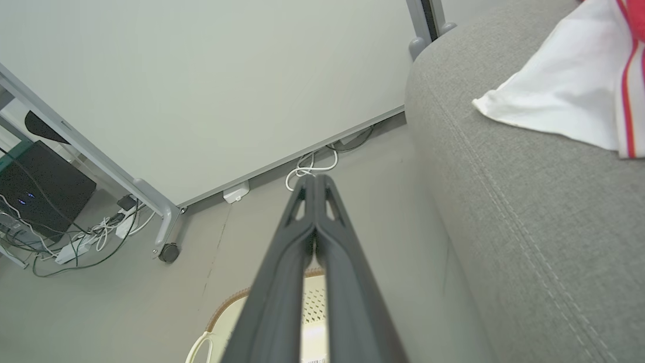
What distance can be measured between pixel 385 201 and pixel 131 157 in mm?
789

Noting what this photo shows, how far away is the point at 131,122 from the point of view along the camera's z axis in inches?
31.36

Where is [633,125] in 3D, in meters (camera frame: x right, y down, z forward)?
(0.188, -0.033, 0.164)

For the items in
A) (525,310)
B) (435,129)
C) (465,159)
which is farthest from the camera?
(435,129)

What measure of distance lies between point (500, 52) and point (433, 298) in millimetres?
409

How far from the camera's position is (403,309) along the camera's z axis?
1.732 feet

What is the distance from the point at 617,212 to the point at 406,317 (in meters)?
0.421

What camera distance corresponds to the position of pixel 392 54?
70.4 cm

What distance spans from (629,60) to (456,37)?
228 mm

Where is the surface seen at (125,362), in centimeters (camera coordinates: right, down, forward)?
(-52.6, 48.3, 75.0)

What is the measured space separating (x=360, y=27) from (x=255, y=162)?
49.9 centimetres

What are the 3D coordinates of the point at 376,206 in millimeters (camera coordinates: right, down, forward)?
(133, 61, 714)

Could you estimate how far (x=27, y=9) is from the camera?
22.92 inches

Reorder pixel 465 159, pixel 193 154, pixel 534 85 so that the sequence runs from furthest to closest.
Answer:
pixel 193 154 → pixel 465 159 → pixel 534 85

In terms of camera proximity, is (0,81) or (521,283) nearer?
(521,283)

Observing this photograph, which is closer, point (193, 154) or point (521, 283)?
point (521, 283)

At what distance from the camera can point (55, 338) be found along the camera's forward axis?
3.174 feet

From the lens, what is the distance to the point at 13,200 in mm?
1328

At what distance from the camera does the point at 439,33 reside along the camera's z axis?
674 millimetres

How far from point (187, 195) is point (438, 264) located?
83.7 cm

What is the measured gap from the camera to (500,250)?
212mm

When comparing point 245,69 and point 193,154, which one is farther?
point 193,154

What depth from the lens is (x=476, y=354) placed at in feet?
1.433
